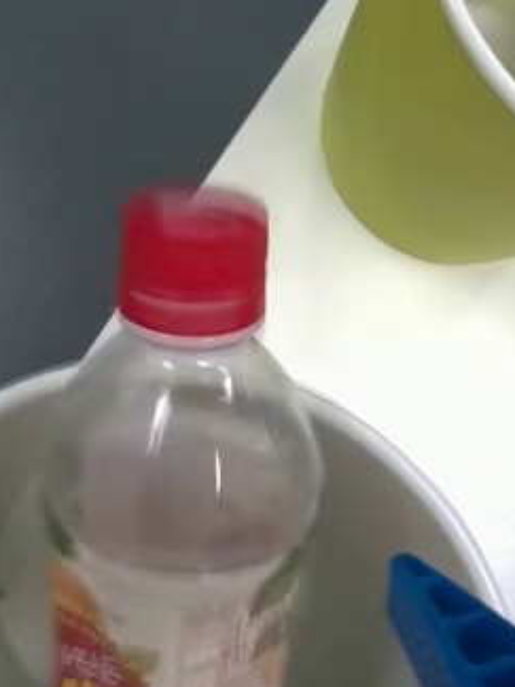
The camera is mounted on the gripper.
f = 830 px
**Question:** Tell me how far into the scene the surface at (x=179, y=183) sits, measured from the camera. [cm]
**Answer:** 47 centimeters

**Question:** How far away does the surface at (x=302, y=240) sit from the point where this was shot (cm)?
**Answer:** 48 centimeters

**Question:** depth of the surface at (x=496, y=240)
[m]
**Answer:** 0.39 meters

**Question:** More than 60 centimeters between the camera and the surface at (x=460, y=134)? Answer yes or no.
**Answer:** no

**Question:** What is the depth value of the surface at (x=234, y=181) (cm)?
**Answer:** 47 centimeters

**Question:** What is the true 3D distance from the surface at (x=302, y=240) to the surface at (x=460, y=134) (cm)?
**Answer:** 19 centimeters

